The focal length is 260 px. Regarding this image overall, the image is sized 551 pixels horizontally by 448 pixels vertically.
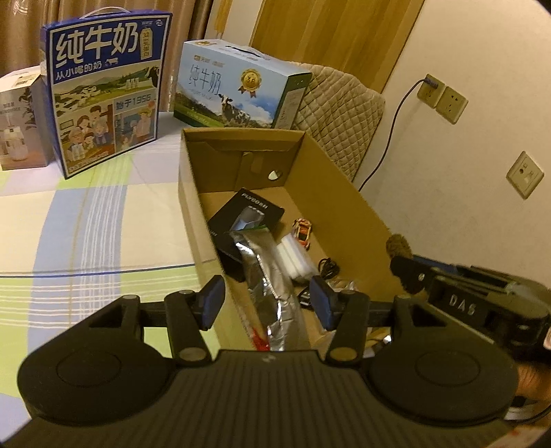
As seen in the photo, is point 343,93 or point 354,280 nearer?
point 354,280

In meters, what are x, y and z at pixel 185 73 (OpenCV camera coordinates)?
(-0.193, -0.336, 0.509)

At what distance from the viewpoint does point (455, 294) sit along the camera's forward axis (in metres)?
0.12

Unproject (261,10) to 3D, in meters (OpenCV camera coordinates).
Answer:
(-0.016, -0.510, 0.479)

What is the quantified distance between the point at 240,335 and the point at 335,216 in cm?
25.9

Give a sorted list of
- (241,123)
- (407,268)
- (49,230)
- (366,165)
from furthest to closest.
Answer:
(366,165) > (241,123) > (49,230) > (407,268)

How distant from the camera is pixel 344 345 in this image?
64 millimetres

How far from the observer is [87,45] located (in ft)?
0.81

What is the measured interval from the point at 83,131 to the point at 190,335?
0.45m

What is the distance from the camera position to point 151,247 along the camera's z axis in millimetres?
347

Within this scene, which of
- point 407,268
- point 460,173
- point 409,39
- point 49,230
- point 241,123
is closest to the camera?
point 407,268

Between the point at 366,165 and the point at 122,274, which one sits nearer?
the point at 122,274

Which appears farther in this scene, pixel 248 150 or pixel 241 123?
pixel 241 123

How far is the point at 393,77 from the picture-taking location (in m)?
0.73

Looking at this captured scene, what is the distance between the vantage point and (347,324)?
0.249ft

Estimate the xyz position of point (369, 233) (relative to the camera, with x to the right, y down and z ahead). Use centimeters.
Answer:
(13.7, 2.1, 33.1)

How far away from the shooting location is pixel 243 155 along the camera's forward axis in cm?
41.3

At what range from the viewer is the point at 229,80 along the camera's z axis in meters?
0.47

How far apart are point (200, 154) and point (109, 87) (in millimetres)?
213

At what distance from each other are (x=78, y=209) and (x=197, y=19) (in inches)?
47.99

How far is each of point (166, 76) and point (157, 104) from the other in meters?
0.89

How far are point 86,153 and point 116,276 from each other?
254mm

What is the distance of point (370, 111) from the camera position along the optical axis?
0.77 metres
